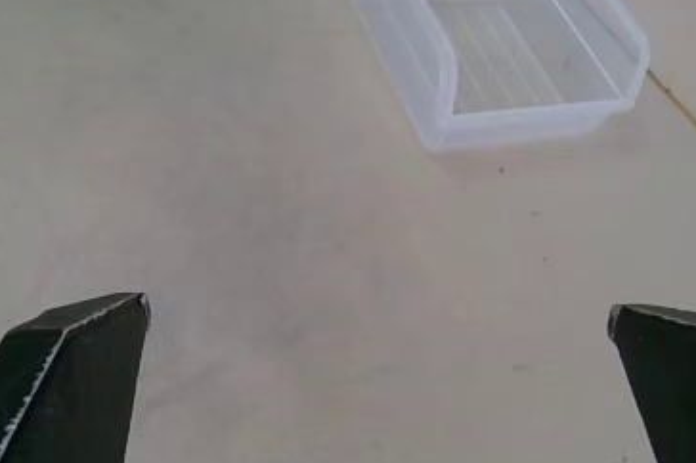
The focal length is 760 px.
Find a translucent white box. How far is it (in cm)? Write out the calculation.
Pixel: (505, 43)
Opposite edges: (366, 27), (637, 27)
Span in the image = 637 − 366 = 271 px
True span ≈ 11.1 cm
Depth = focal length × true span / span in the image = 760 × 11.1 / 271 = 31.1 cm
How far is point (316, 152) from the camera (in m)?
0.28
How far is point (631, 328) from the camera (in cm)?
9.8
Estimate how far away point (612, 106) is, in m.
0.30
